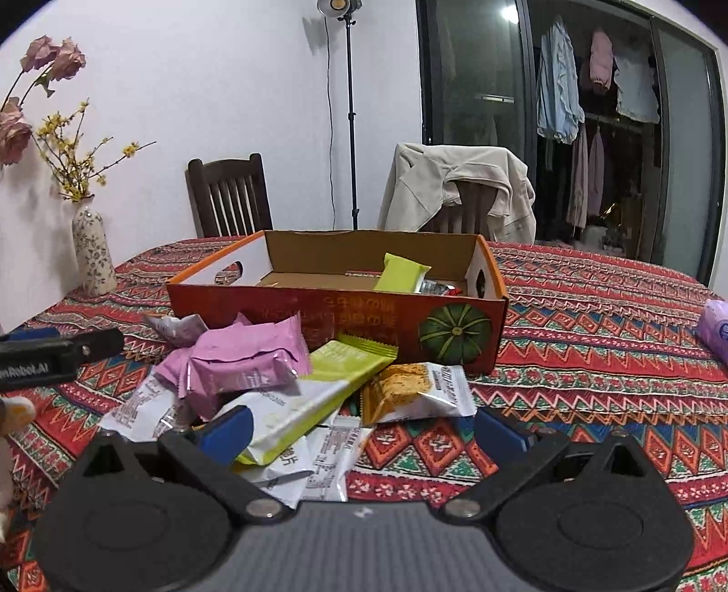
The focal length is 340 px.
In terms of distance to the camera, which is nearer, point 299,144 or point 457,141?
point 299,144

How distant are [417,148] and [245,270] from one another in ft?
3.026

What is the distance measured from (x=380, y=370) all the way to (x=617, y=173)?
380.6cm

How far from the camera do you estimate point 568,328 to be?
33.9cm

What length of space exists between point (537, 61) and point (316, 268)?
103.92 inches

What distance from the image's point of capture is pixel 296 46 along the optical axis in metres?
1.232

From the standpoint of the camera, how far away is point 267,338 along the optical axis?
0.726 ft

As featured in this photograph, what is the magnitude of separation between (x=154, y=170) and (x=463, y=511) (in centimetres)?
98.6

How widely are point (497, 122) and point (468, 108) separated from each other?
7.72 inches

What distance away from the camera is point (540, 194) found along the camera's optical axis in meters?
2.712

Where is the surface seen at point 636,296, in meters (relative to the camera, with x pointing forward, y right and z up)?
(0.420, 0.444, 0.052)

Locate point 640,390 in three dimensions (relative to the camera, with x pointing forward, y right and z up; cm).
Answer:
(23.1, 25.4, -5.7)

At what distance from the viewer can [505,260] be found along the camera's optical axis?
0.559 metres

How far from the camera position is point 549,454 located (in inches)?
2.82

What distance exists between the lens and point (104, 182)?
477 millimetres

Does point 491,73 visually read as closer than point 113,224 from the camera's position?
No

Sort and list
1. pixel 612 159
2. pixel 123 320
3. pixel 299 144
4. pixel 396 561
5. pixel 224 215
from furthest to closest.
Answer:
pixel 612 159 > pixel 299 144 > pixel 224 215 > pixel 123 320 > pixel 396 561

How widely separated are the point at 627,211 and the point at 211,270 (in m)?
4.098

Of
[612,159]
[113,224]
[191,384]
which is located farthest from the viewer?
[612,159]

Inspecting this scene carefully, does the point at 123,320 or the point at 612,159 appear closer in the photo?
the point at 123,320

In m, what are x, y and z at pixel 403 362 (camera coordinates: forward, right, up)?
(0.286, 0.032, -0.029)

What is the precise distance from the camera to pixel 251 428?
0.123 metres

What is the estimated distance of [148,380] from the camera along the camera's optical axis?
0.219m
